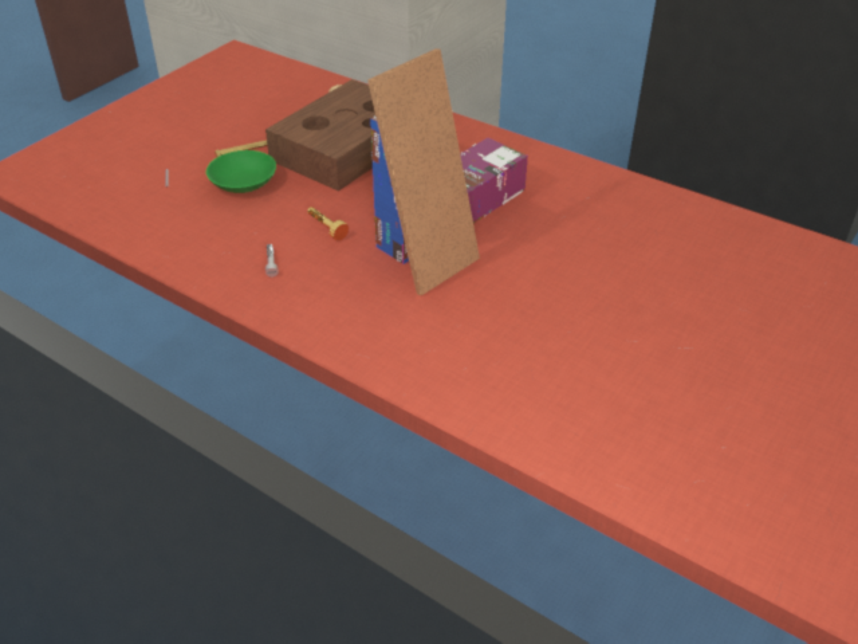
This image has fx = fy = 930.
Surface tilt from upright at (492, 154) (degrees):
90°
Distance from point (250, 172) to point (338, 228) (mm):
201 mm
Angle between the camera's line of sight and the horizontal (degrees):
41°
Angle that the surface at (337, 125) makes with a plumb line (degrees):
87°
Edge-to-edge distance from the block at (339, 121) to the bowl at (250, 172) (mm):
16 mm
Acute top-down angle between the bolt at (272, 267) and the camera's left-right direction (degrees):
80°
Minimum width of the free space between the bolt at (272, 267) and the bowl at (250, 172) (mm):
114 mm
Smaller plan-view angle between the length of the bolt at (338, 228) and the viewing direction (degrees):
43°
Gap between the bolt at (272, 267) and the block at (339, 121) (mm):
148 mm
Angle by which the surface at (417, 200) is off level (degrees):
74°
